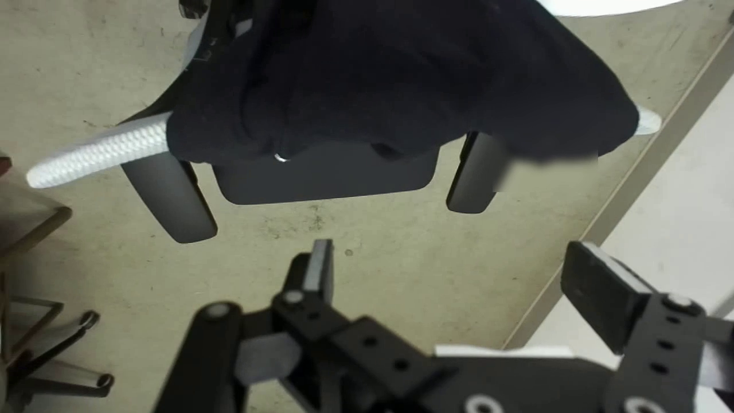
Looking through the camera, the spot at pixel (40, 305) is about 5.4 ft away.
Given the spot at pixel (79, 306) and the spot at pixel (687, 386), the farther one from the lens is the spot at pixel (79, 306).
The estimated depth of the spot at pixel (505, 240) from the camera is 5.6 ft.
